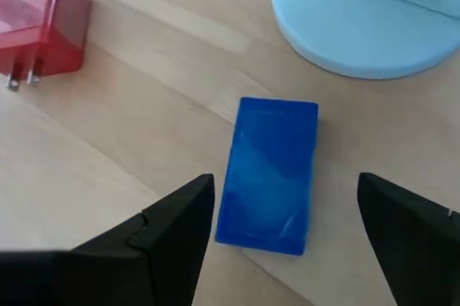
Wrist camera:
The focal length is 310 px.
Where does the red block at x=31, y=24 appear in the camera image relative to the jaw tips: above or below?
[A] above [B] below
A

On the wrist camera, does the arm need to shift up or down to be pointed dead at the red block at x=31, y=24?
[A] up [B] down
A

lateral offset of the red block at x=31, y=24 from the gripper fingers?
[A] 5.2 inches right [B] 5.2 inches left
B

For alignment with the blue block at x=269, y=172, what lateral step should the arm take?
0.3 inches left

